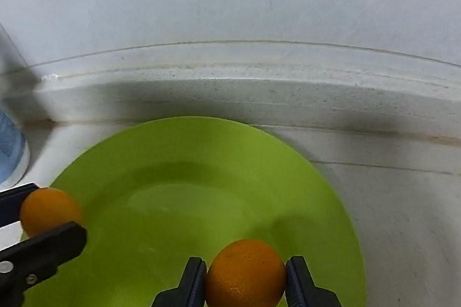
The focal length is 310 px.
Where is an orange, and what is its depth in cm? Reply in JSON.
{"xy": [245, 281], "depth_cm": 10.2}
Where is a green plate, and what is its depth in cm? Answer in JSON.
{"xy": [165, 192], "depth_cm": 19.6}
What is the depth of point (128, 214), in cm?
19.0
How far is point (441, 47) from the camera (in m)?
0.149
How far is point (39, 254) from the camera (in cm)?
10.5
